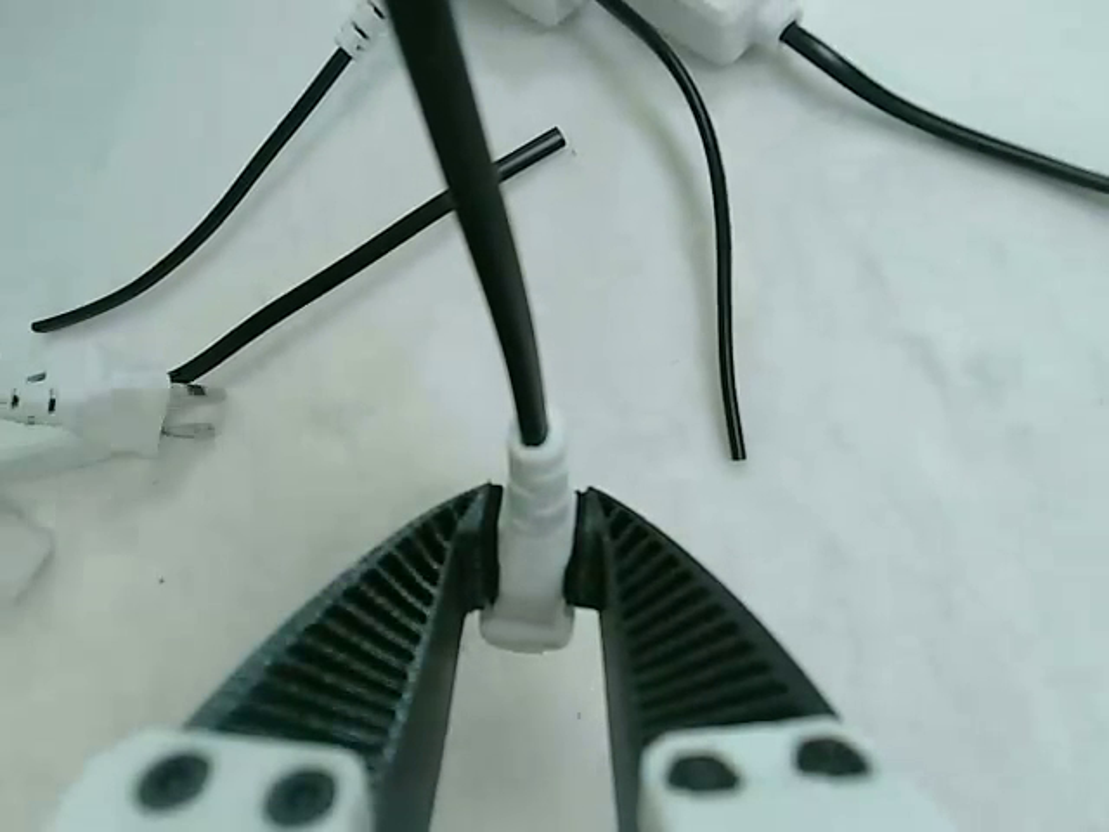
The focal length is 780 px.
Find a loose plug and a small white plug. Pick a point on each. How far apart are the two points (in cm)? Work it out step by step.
Loose plug: at (110, 415), depth ≈ 20.4 cm
Small white plug: at (529, 581), depth ≈ 12.8 cm
Offset in the image plane ≈ 11.6 cm
Depth offset = 20.4 − 12.8 = 7.6 cm
Distance = √(offset in the image plane² + depth offset²) = √(11.6² + 7.6²) = 13.9 cm
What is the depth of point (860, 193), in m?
0.18
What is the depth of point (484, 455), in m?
0.19
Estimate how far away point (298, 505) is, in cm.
20.3
